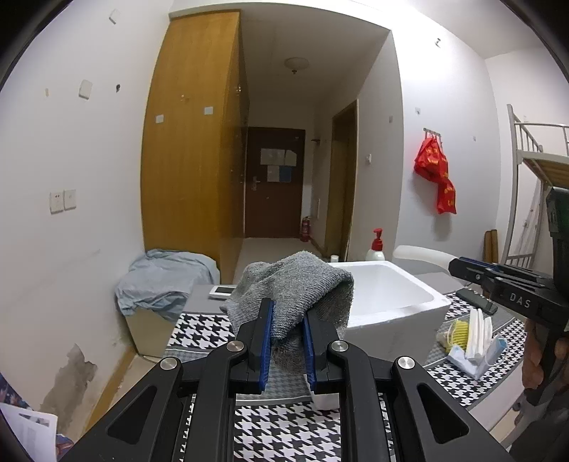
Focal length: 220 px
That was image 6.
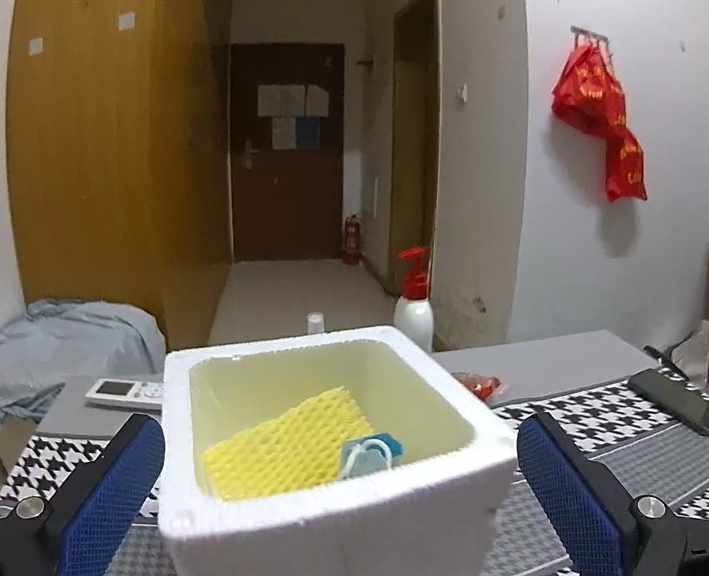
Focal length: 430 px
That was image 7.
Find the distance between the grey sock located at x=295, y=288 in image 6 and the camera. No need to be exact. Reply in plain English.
The distance between the lens and the grey sock located at x=295, y=288 in image 6 is 11cm.
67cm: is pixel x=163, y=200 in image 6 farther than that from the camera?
Yes.
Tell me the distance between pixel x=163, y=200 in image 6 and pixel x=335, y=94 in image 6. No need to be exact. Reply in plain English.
The distance of pixel x=163, y=200 in image 6 from pixel x=335, y=94 in image 6 is about 266cm.
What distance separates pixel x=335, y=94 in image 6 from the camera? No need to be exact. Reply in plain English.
Measured from the camera, pixel x=335, y=94 in image 6 is 247cm away.
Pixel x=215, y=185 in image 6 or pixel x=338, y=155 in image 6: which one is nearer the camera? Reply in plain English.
Of pixel x=215, y=185 in image 6 and pixel x=338, y=155 in image 6, nearest the camera position is pixel x=215, y=185 in image 6.
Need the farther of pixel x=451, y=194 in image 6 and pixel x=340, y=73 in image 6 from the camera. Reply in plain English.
As for pixel x=451, y=194 in image 6 and pixel x=340, y=73 in image 6, the farther away is pixel x=340, y=73 in image 6.
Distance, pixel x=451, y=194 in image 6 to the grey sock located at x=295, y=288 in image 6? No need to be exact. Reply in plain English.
Pixel x=451, y=194 in image 6 and the grey sock located at x=295, y=288 in image 6 sit about 184cm from each other.
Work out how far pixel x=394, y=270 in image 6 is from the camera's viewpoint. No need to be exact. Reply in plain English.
Pixel x=394, y=270 in image 6 is at a depth of 34cm.
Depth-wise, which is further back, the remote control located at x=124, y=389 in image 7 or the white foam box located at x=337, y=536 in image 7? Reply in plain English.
Ranking the remote control located at x=124, y=389 in image 7 and the white foam box located at x=337, y=536 in image 7 by depth, the farther comes out as the remote control.
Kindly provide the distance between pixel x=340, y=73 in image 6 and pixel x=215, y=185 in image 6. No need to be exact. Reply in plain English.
In the real scene, pixel x=340, y=73 in image 6 and pixel x=215, y=185 in image 6 are separated by 227cm, point to point.
